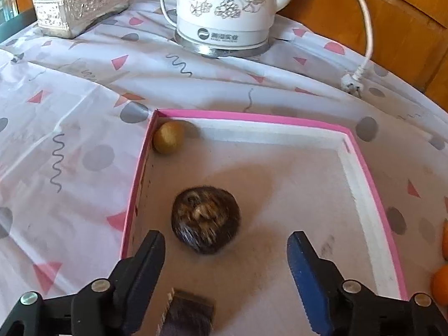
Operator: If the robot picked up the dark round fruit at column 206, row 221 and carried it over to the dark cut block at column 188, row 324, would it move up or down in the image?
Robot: down
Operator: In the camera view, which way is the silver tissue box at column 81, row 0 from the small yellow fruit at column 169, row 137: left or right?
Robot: left
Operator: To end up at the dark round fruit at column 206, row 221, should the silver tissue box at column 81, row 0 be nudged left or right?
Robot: right
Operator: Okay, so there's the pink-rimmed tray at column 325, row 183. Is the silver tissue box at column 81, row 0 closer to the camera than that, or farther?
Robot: farther
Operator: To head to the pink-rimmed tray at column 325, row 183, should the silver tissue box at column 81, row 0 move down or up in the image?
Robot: down
